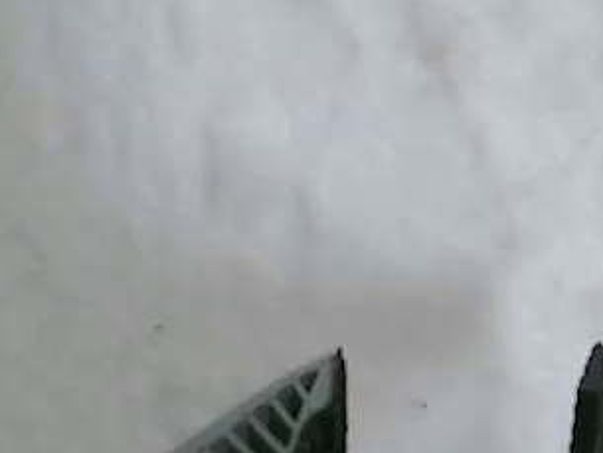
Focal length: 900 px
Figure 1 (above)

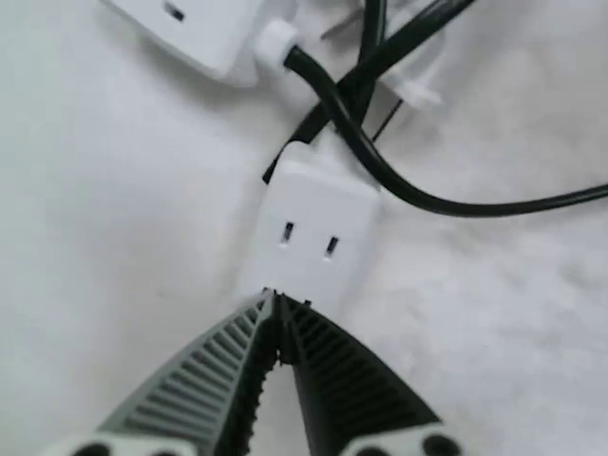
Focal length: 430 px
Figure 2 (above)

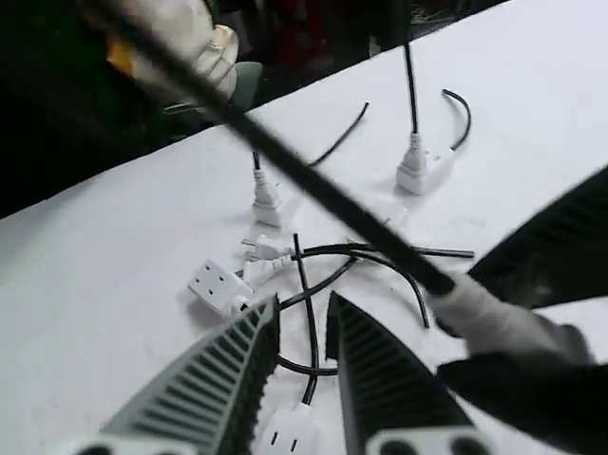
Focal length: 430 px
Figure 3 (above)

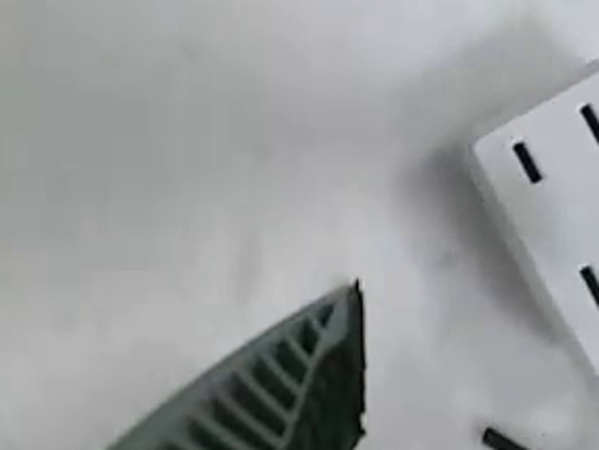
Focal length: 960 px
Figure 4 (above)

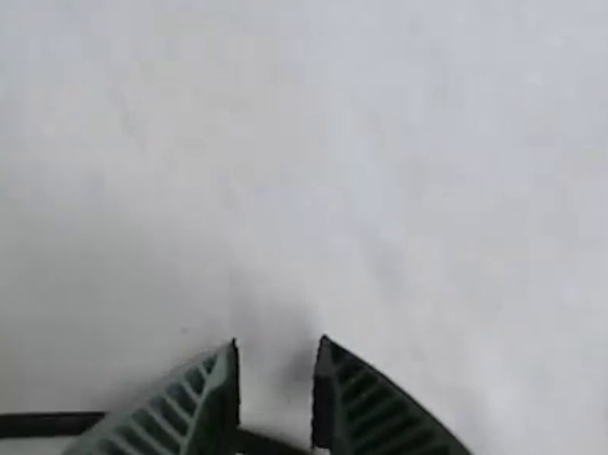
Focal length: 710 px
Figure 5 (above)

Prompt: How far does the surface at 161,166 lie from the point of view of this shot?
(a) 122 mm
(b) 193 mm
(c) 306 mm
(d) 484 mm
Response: (a) 122 mm

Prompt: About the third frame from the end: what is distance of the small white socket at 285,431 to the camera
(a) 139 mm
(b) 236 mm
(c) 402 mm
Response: (b) 236 mm

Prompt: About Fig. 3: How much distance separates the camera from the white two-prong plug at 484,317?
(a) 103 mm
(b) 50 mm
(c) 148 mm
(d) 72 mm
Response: (d) 72 mm

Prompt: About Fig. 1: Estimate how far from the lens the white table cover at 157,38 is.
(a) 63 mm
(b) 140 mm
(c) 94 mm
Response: (b) 140 mm

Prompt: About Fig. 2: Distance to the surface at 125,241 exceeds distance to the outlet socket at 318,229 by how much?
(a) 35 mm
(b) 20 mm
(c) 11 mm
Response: (a) 35 mm

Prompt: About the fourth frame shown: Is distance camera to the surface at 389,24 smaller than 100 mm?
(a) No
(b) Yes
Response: (a) No

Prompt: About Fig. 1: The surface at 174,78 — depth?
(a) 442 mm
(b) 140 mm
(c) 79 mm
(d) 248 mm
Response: (b) 140 mm

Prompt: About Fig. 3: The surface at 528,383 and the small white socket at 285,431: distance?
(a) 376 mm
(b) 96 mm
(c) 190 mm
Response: (c) 190 mm

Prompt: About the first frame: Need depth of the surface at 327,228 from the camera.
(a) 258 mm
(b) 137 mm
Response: (b) 137 mm

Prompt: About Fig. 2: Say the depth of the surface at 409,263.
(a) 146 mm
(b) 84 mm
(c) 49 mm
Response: (a) 146 mm

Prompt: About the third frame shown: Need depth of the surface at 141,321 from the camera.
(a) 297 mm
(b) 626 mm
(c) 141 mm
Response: (a) 297 mm

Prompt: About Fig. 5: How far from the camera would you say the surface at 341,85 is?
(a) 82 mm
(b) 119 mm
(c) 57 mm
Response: (b) 119 mm

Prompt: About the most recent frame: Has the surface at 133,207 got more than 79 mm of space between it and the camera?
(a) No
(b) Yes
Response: (b) Yes

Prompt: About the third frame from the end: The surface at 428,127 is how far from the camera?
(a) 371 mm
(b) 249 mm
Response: (a) 371 mm

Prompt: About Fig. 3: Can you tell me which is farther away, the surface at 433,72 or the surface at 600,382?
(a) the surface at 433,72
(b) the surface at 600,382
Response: (a) the surface at 433,72

